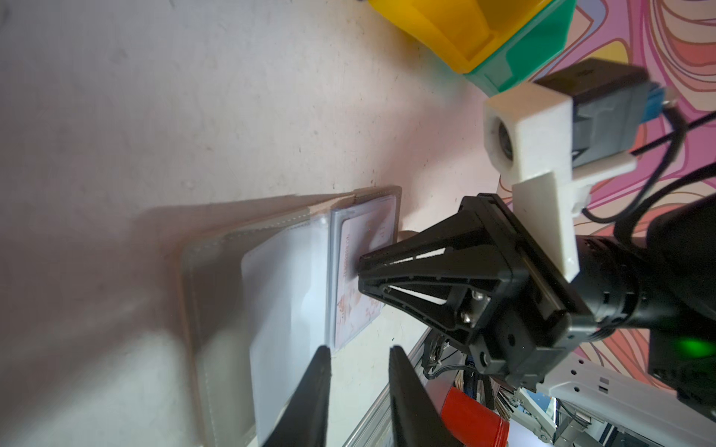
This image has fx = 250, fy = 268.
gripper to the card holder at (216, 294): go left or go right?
left
